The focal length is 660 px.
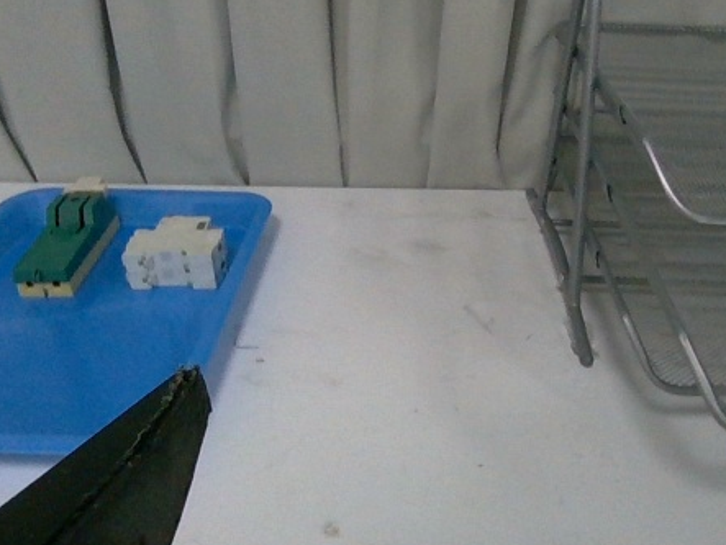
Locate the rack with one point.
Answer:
(649, 180)

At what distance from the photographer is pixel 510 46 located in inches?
25.27

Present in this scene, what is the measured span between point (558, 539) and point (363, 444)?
13.5 cm

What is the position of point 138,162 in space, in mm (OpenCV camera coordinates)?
(-256, -126, 757)

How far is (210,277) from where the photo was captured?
58.1cm

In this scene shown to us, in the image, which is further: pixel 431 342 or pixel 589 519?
pixel 431 342

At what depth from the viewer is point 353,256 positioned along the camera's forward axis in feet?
2.083

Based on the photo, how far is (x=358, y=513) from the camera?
0.398 m

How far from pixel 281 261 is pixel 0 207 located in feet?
0.938

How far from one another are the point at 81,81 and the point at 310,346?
393 mm

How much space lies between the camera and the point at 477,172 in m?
0.730

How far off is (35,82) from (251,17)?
24.7cm

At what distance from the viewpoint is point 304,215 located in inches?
27.83

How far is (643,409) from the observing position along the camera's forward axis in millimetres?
455

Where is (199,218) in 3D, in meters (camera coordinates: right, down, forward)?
(-0.151, -0.051, 0.616)

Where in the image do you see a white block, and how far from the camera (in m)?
[172, 252], 0.571 m

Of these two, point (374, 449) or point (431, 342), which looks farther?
point (431, 342)

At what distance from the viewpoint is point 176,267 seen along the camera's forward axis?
1.901 feet

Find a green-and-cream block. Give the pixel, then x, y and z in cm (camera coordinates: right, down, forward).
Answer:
(64, 243), at (-26.7, -2.7, 60.1)

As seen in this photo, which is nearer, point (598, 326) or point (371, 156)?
point (598, 326)
